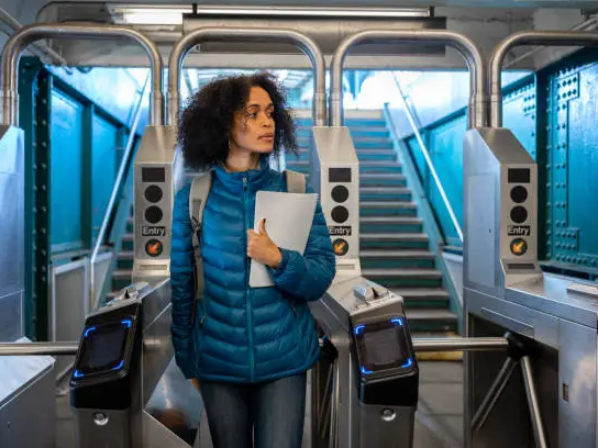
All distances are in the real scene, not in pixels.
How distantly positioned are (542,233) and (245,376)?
10.7 ft

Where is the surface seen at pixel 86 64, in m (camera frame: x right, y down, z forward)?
(-1.47, -1.10, 4.18)

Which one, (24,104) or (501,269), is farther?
(24,104)

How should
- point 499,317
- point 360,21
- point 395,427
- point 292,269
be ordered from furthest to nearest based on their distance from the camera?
1. point 360,21
2. point 499,317
3. point 395,427
4. point 292,269

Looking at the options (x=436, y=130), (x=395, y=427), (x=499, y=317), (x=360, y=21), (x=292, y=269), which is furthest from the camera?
(x=436, y=130)

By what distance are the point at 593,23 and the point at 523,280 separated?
5.38ft

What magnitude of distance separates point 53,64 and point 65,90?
1.75ft

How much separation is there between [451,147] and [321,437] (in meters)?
3.54

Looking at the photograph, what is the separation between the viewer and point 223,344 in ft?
4.62

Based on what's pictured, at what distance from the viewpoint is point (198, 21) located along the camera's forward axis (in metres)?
3.40

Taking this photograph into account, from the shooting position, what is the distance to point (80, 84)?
4.71 m

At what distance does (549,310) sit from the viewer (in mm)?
2159

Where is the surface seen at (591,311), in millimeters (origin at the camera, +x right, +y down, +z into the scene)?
(914, 273, 1868)

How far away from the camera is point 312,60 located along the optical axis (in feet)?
9.99

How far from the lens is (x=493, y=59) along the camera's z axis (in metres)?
2.93

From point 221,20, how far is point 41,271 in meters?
2.04

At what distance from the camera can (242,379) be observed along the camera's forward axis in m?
1.40

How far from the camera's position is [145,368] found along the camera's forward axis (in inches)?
75.0

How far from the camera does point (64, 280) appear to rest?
14.5 ft

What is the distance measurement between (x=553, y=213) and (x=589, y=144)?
0.62m

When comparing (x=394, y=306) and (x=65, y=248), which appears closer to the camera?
(x=394, y=306)

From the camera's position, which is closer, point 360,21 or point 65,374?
point 360,21

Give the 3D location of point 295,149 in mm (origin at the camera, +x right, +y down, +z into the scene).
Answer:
(-11, -221, 1799)
